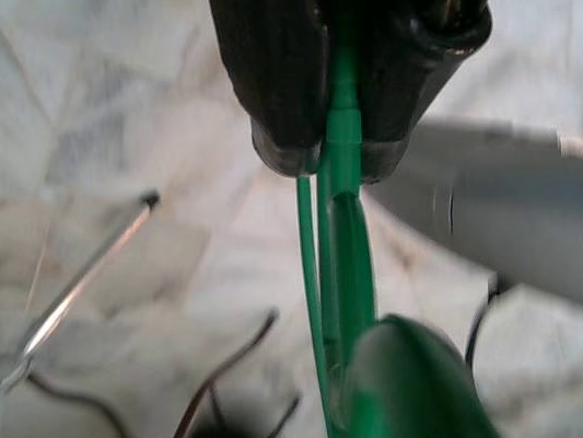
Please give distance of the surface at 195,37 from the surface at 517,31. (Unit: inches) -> approximately 23.8 inches
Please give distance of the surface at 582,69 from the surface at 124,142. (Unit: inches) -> approximately 37.0 inches
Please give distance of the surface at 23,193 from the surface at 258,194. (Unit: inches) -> approximately 17.0 inches
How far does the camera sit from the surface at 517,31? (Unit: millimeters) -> approximately 815 millimeters
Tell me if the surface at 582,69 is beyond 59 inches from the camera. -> no
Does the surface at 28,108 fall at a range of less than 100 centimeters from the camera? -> yes
